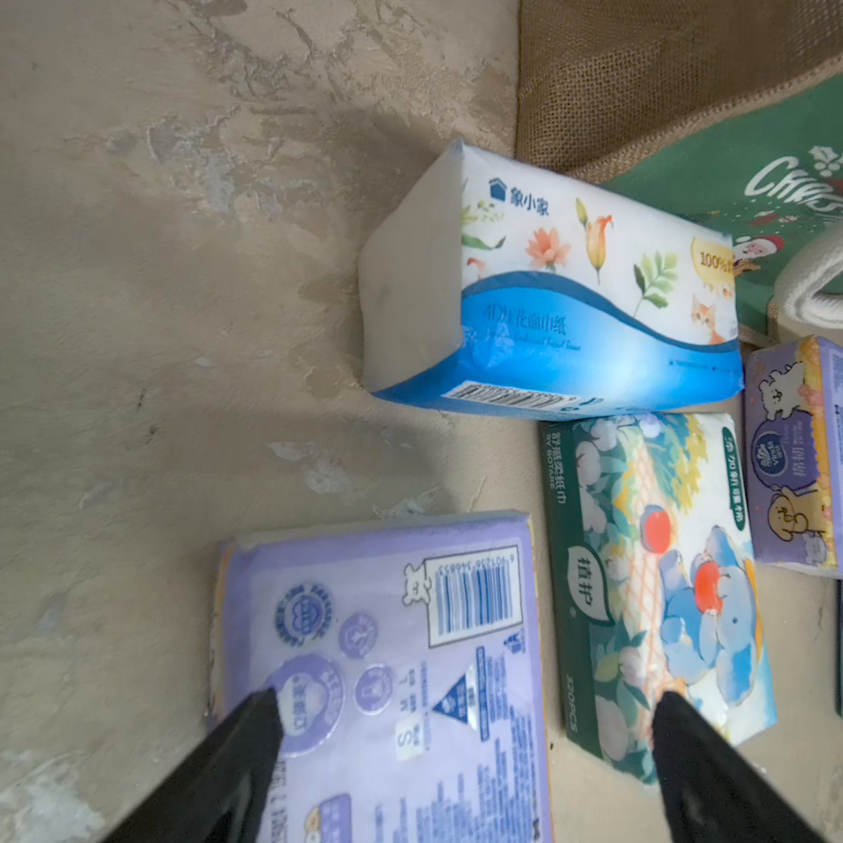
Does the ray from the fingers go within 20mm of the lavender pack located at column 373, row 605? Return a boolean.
False
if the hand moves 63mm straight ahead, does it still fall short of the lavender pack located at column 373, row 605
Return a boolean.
False
